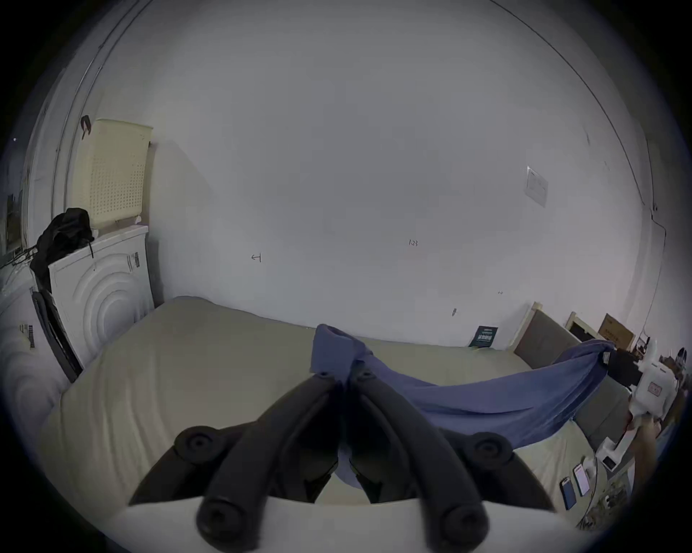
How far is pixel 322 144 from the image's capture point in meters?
0.673

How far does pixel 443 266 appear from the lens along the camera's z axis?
33.81 inches

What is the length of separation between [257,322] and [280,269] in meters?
0.258

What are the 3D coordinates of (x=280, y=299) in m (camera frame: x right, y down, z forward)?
(-0.298, 0.099, 0.887)

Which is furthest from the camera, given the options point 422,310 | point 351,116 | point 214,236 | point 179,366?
point 422,310

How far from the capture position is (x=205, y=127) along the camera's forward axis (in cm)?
60.2

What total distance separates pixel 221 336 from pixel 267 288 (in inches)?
11.48

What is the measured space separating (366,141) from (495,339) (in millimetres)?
1300

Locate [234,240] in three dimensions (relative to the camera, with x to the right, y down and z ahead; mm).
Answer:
(-483, -159, 792)

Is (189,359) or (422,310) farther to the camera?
(422,310)

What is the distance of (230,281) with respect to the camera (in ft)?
2.803

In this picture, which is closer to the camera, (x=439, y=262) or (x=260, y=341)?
(x=260, y=341)

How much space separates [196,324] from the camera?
68.1cm

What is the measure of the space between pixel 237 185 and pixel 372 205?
1.846ft

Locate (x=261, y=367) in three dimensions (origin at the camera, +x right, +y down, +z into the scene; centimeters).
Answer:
(-28.4, 30.2, 60.5)

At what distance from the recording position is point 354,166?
2.322 ft

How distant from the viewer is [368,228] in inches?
31.26

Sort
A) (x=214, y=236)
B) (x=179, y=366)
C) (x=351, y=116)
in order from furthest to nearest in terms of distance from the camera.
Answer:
1. (x=214, y=236)
2. (x=351, y=116)
3. (x=179, y=366)

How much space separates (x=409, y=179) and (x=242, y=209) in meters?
0.690

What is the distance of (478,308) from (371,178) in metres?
0.852

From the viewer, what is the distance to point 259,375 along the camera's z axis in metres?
0.571

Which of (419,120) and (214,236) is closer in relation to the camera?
(419,120)

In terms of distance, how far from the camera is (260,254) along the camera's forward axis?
817mm
